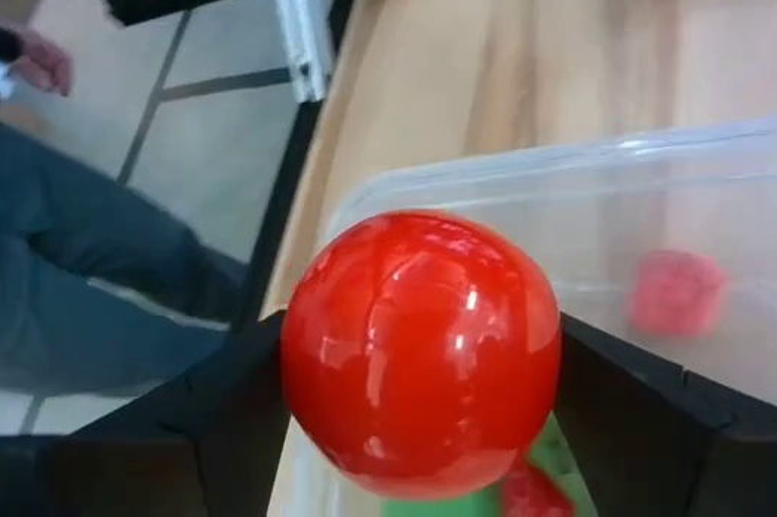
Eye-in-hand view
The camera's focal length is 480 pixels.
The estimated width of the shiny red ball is 5 centimeters.
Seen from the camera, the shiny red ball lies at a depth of 8 centimeters.
